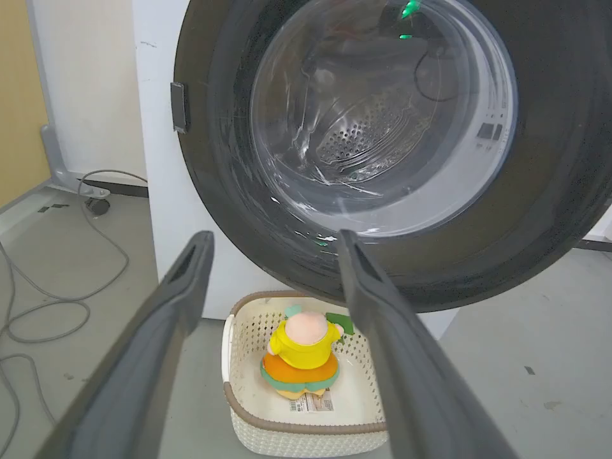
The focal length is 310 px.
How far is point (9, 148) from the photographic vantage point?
77.4cm

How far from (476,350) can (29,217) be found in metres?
1.323

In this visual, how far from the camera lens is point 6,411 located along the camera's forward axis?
47.0cm

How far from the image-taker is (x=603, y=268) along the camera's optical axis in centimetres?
114.6

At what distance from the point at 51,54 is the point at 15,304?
2.353 ft

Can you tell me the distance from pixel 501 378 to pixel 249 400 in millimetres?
542

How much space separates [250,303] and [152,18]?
456 millimetres

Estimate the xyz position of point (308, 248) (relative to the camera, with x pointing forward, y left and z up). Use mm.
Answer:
(495, -2, -30)

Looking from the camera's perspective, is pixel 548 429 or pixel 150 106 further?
pixel 548 429

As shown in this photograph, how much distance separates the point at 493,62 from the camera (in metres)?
0.405

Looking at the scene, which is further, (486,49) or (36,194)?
(36,194)

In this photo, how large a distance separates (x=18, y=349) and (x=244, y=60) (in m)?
0.692

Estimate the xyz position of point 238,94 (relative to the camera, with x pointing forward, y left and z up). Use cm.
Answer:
(40.5, 9.0, 18.1)

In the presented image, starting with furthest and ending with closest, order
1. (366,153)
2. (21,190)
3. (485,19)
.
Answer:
(21,190), (366,153), (485,19)

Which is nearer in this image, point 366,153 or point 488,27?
point 488,27

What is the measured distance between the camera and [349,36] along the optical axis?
0.415m

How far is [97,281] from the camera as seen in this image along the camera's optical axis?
0.740 m

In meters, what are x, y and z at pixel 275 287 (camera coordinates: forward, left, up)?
(0.608, 0.062, -0.113)

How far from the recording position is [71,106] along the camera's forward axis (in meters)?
0.910

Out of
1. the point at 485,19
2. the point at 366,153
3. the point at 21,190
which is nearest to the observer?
the point at 485,19

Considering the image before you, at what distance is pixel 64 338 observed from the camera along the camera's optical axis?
0.601 m

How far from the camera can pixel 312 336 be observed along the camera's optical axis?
53.8 cm

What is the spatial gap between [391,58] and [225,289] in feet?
1.604
